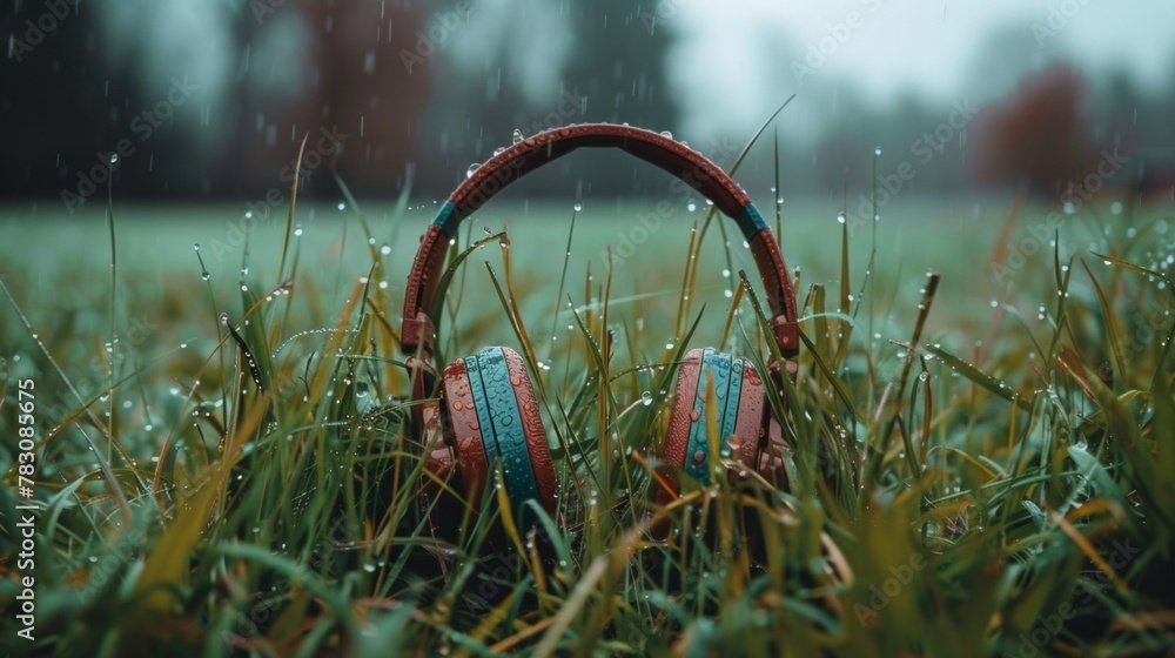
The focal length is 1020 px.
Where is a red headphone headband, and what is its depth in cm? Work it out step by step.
Pixel: (559, 148)
Opposite edges: (429, 226), (757, 212)
Size in the image = √((757 − 429)² + (226 − 212)²) = 328 px
Physical size ≈ 15.2 cm
Depth = focal length × physical size / size in the image = 1020 × 15.2 / 328 = 47.3 cm
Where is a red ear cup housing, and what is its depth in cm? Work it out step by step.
Pixel: (494, 429)
Opposite edges: (470, 356), (524, 515)
Size in the image = √((524 − 470)² + (515 − 356)²) = 168 px
Physical size ≈ 7.3 cm
Depth = focal length × physical size / size in the image = 1020 × 7.3 / 168 = 44.3 cm
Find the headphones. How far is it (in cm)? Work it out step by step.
Pixel: (499, 374)
Opposite edges: (411, 395), (792, 289)
Size in the image = √((792 − 411)² + (395 − 289)²) = 395 px
Physical size ≈ 17.6 cm
Depth = focal length × physical size / size in the image = 1020 × 17.6 / 395 = 45.4 cm
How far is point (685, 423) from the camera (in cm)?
44.8
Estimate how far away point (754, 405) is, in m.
0.459
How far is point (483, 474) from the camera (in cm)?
44.5
